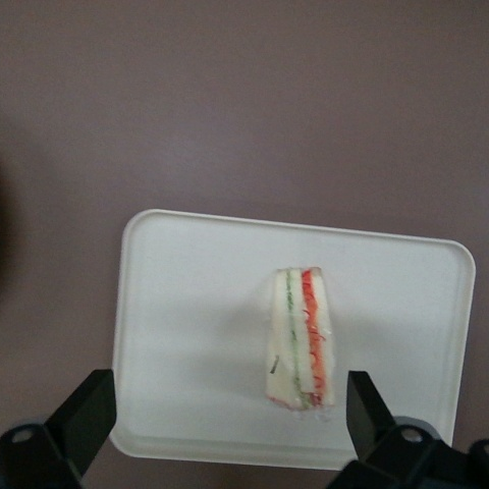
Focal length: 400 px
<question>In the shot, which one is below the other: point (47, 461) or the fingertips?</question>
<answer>point (47, 461)</answer>
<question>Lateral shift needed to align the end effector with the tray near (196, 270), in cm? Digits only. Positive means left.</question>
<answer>5.8</answer>
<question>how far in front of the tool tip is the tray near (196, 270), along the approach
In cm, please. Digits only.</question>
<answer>25.7</answer>
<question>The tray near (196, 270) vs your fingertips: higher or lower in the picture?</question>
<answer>higher</answer>
